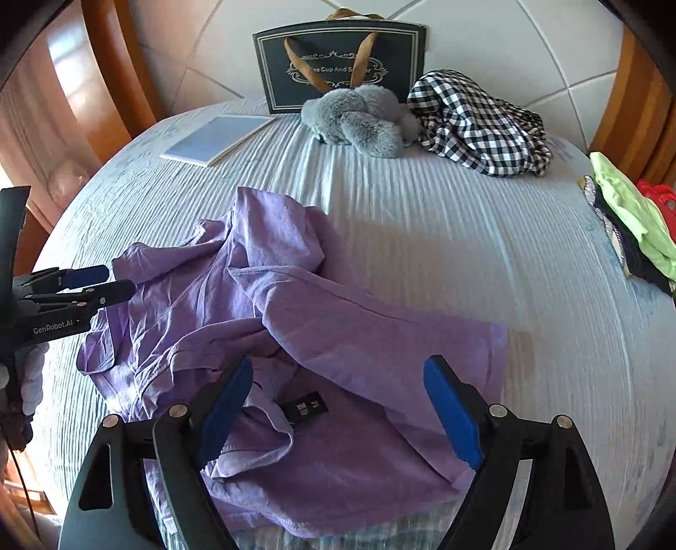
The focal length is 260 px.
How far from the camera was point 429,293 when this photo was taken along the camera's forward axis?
0.703ft

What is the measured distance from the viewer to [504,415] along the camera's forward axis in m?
0.066

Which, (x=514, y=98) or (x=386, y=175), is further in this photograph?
(x=514, y=98)

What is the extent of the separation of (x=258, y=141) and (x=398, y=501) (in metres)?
0.484

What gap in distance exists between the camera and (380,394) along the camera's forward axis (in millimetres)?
158

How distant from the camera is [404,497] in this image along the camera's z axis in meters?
0.134

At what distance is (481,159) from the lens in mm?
294

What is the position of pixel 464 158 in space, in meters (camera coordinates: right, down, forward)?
(0.175, -0.174, 0.291)

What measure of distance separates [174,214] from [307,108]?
0.261m

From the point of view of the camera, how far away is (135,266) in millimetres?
198

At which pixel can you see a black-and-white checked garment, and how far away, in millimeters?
[481, 122], 273 millimeters

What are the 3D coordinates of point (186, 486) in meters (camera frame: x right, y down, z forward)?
(-0.036, 0.049, 0.042)

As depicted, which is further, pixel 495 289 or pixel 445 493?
pixel 495 289

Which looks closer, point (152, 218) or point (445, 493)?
point (445, 493)

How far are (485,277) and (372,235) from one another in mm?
117

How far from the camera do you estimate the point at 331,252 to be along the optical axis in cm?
20.8

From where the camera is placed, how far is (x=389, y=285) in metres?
0.221

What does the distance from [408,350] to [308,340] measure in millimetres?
68
